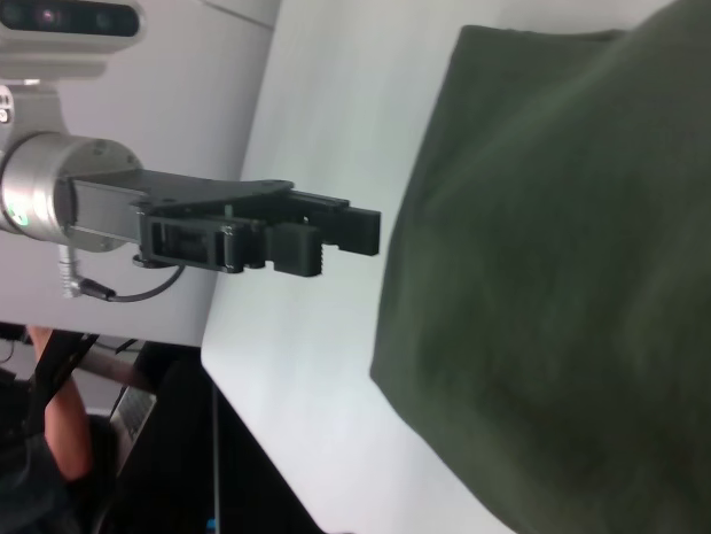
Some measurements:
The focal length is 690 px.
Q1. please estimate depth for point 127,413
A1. 197.6cm

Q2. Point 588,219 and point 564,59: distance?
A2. 9.6cm

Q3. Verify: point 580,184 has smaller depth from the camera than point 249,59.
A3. yes

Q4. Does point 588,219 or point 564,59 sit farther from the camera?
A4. point 564,59

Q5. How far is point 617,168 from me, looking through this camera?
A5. 28.8cm

